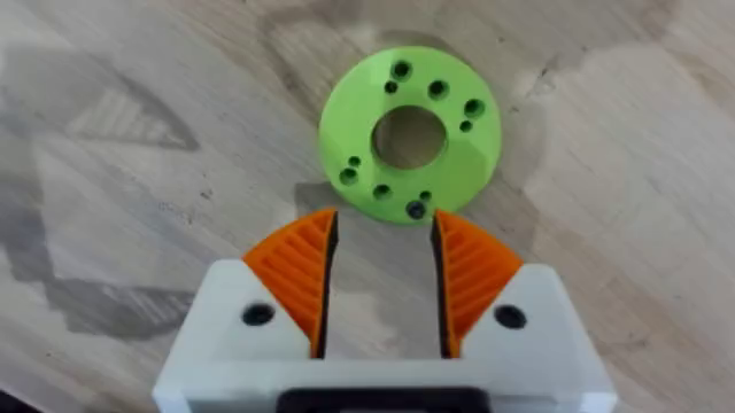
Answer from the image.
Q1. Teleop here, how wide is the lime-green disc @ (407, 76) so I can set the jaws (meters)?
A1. 0.089

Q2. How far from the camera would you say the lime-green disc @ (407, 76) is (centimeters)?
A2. 19.7

